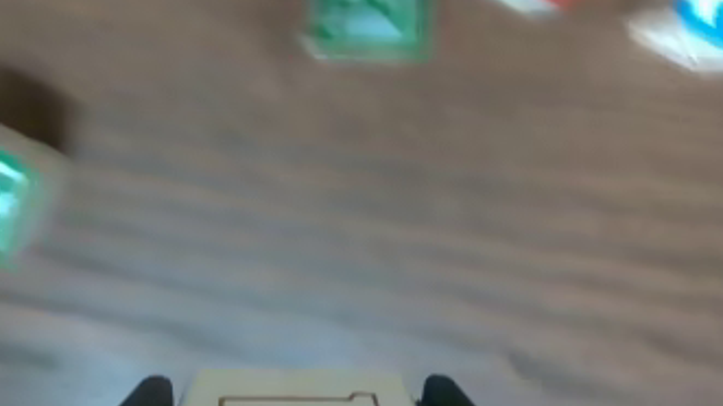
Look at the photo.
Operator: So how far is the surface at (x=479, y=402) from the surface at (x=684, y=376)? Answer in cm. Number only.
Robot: 7
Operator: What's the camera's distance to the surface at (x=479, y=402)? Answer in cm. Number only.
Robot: 24
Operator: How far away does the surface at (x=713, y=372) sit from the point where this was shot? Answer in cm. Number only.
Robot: 24
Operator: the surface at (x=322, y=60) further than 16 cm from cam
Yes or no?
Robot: Yes.
